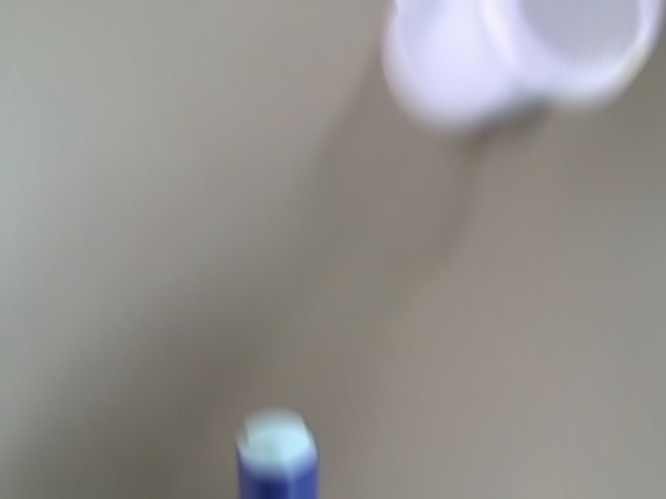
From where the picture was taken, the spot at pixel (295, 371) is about 36 cm away.
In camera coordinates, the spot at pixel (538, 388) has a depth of 42 cm.
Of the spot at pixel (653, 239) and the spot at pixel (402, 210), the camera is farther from the spot at pixel (653, 239).
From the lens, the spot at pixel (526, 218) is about 42 cm away.
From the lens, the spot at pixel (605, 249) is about 44 cm away.
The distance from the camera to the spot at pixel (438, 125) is 40 cm.
